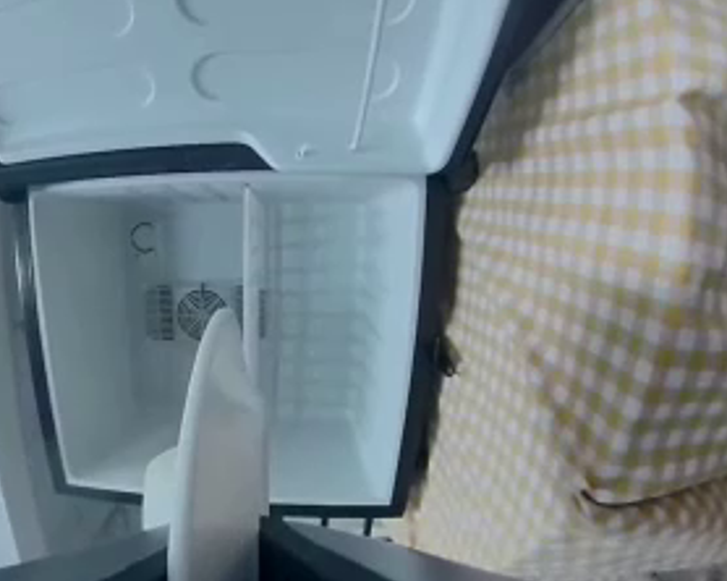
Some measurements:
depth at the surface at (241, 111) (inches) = 11.2
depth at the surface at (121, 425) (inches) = 19.7
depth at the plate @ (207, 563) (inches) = 3.0
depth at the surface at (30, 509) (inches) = 48.6
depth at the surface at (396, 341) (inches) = 18.1
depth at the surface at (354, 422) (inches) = 24.2
